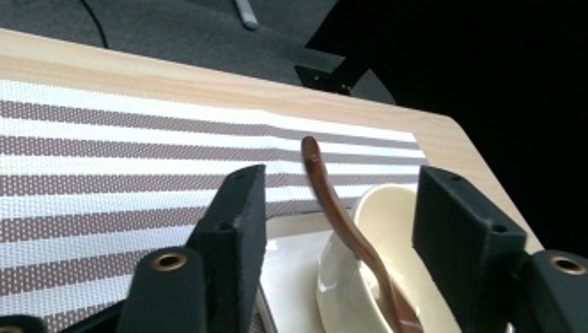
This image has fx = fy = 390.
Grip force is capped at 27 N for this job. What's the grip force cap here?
27 N
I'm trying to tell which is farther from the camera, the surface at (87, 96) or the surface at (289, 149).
The surface at (289, 149)
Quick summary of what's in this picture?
A two-jaw black gripper is over a table with a striped mat, where a brown wooden utensil leans in a cream bowl next to a white dish or tray.
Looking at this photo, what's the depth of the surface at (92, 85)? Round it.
Approximately 24 centimetres
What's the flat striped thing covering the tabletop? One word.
Placemat
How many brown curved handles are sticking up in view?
Just one
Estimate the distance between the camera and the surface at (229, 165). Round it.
Approximately 26 centimetres
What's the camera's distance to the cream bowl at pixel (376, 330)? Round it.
Approximately 17 centimetres
